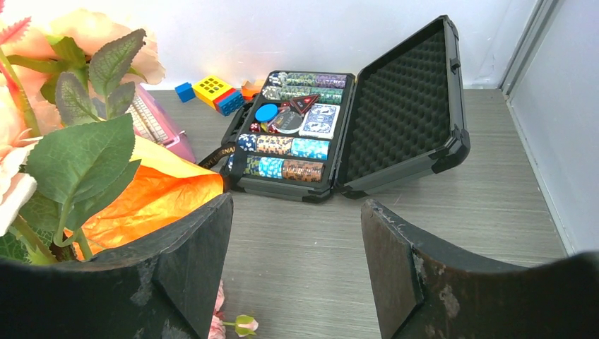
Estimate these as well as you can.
Input: Lateral shift needed to align the end effector with the veined leaf @ 111,61? Tell me briefly.
Output: About 8.5 centimetres to the left, I think.
Input: What is the forward (approach-axis) distance from the jaw tips to the veined leaf @ 111,61? Tell me briefly.
Output: Still 4.5 centimetres.
Input: In this wrist-cam shot, is the long green stem @ 21,226 on the left or the right side of the fingers? Tell me briefly.
Output: Easy: left.
